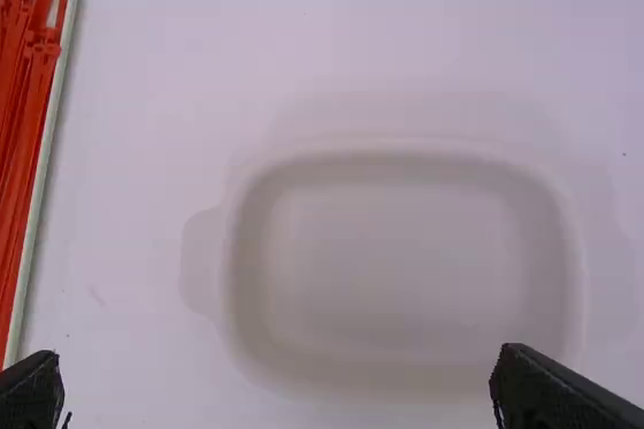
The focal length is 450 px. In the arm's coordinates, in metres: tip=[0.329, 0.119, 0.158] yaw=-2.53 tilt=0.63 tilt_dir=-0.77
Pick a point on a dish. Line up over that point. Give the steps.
Dish: at (404, 273)
Spot straight below the gripper: (322, 313)
Gap right in the image ≈ 0.052 m
Gap up in the image ≈ 0.025 m
Image right, in the arm's axes = (cos(yaw), sin(yaw)) = (cos(-2.53), sin(-2.53)) = (-0.819, -0.574)
Image up, in the arm's axes = (-sin(yaw), cos(yaw)) = (0.574, -0.819)
Move = gap right × image right + gap up × image up = 0.052 × (-0.819, -0.574) + 0.025 × (0.574, -0.819) = (-0.028, -0.050) m
Goal = tip + move = (0.329, 0.119) + (-0.028, -0.050) = (0.301, 0.069) m
Distance to move = √((-0.028)² + (-0.050)²) = 0.057 m
Lined up to begin with (within 0.02 m)? 0.057 ≥ 0.02, so no
